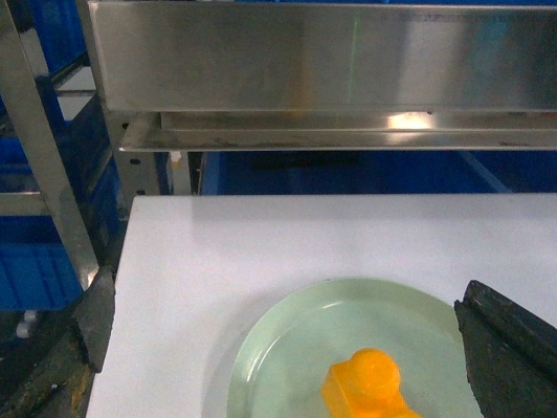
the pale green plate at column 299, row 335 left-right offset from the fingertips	right 2.9 cm
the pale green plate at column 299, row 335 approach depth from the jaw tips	12.7 cm
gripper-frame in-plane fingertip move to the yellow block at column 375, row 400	right 5.6 cm, down 11.7 cm
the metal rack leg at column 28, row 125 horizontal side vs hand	left
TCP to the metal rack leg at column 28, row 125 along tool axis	33.8 cm
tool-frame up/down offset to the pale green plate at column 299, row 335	down 14.8 cm
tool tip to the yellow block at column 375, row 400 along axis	5.6 cm
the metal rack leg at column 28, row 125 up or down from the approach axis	down
